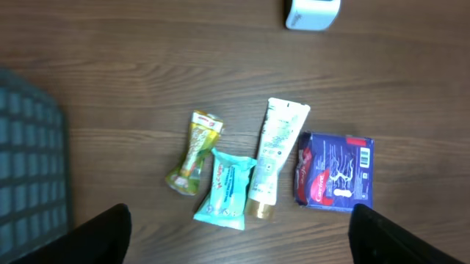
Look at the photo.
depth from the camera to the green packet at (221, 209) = 38.9 cm
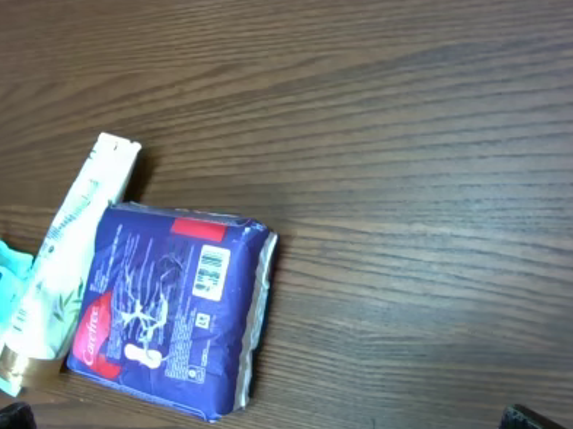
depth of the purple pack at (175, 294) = 30.2 cm
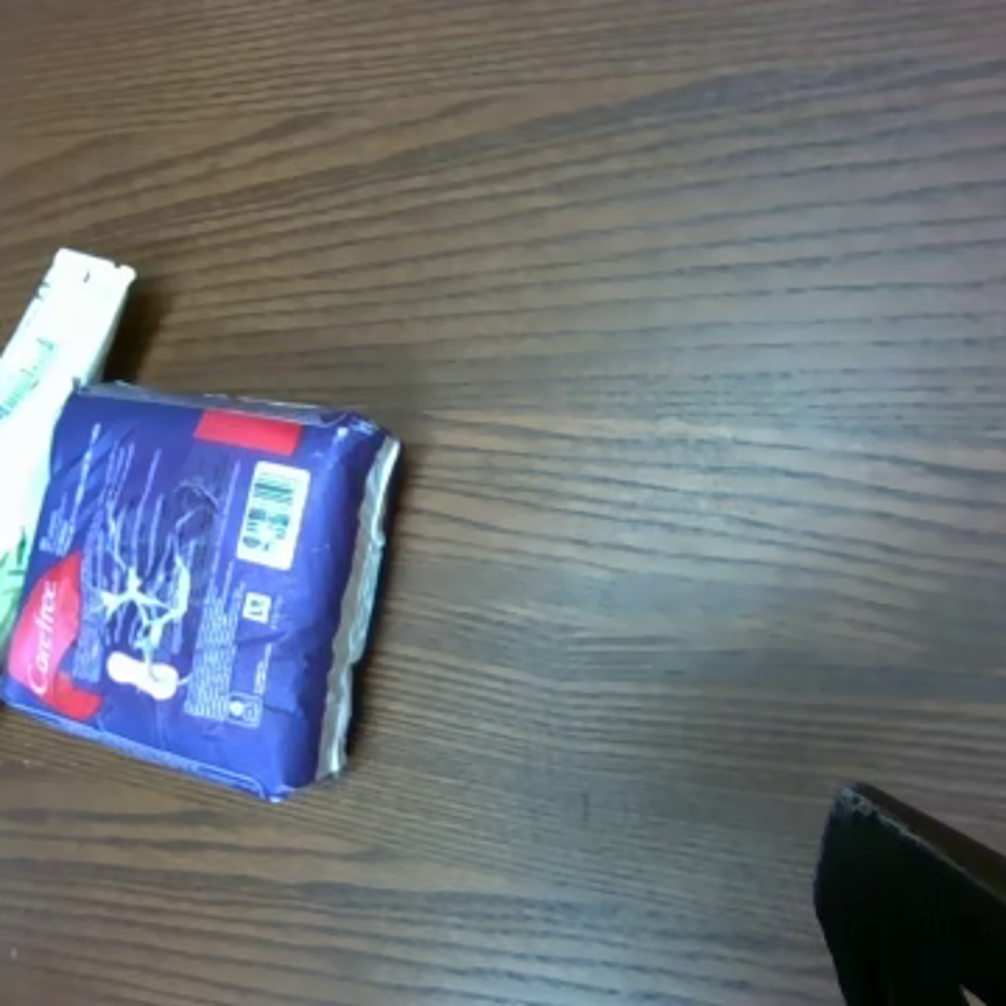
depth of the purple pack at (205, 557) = 30.1 cm
